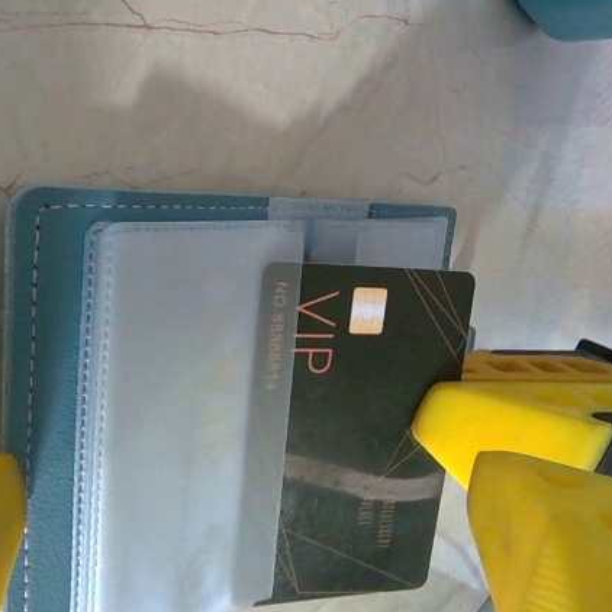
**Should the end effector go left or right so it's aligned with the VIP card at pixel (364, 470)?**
Right.

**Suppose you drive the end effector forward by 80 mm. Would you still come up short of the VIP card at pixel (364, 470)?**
No.

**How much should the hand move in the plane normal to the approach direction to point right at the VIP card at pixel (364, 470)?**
30 mm right; 34 mm down.

